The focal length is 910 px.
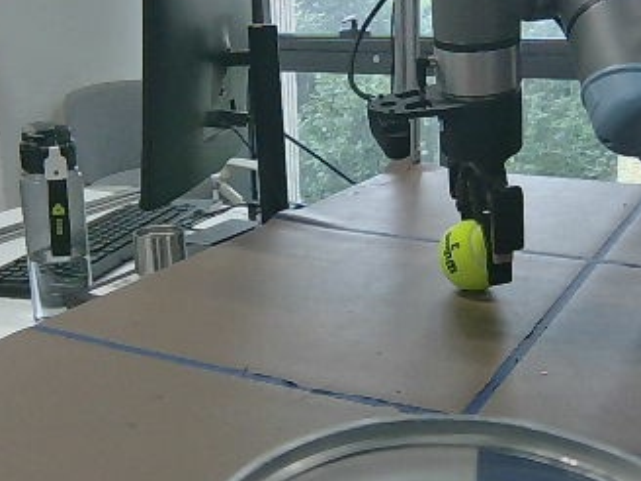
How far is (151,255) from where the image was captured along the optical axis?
3.349ft

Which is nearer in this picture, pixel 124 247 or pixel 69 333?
pixel 69 333

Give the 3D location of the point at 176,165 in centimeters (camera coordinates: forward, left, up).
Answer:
(112.3, 17.6, 9.3)

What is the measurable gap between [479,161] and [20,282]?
696 millimetres

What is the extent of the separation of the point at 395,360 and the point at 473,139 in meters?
0.196

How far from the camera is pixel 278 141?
1.288m

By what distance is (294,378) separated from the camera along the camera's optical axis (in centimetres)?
68.6

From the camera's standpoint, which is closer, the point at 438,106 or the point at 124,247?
the point at 438,106

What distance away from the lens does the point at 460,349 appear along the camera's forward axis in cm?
72.9

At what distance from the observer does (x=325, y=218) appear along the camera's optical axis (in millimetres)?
1147

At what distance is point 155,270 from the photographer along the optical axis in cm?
102.0

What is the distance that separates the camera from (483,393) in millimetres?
649

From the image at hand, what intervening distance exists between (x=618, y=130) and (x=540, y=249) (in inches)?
14.59

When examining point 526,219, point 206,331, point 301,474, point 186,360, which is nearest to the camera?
point 301,474

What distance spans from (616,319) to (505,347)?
120 millimetres

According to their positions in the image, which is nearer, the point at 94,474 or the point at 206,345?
the point at 94,474

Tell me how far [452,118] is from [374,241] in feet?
1.015

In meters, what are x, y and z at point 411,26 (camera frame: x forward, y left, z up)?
(1.365, -0.138, 0.324)

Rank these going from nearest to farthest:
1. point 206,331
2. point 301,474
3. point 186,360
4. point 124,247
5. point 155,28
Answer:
1. point 301,474
2. point 186,360
3. point 206,331
4. point 155,28
5. point 124,247

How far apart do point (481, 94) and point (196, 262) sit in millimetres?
383

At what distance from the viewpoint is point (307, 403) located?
0.641 meters

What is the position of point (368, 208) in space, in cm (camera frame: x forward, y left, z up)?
(120.2, -6.4, 4.3)

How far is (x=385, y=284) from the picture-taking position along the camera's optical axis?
892 millimetres
